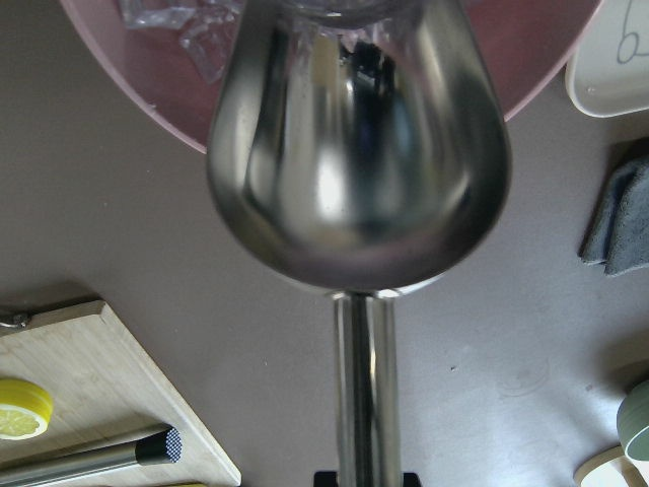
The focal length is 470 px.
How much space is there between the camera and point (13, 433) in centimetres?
40.6

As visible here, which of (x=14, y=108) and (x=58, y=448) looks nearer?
(x=14, y=108)

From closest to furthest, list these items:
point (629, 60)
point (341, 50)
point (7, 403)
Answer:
point (341, 50) → point (629, 60) → point (7, 403)

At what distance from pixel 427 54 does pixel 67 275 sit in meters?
0.329

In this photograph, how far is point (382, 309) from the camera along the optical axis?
0.351 ft

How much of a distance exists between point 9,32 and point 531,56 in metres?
0.258

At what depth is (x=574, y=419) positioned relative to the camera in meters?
0.590

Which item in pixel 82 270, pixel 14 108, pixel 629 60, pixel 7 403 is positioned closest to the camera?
pixel 14 108

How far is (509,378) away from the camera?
51.1cm

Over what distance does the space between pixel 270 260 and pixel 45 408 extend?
0.392 metres

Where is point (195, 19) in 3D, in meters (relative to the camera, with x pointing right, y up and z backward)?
(-0.055, 0.093, -0.196)

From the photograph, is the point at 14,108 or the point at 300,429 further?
the point at 300,429

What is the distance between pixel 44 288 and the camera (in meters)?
0.355

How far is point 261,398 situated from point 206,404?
5.5 cm

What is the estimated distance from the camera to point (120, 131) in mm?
283

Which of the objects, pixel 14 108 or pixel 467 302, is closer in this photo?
pixel 14 108

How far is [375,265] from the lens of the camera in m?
0.109

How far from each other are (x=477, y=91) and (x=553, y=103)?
0.735 ft

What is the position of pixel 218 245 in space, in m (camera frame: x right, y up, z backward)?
(-0.079, -0.002, -0.347)

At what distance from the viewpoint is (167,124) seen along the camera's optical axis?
0.612ft

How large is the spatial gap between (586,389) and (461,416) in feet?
0.485

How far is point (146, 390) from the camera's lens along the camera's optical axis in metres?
0.424

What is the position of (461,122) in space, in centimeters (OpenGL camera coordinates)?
(3.3, 2.9, -11.3)
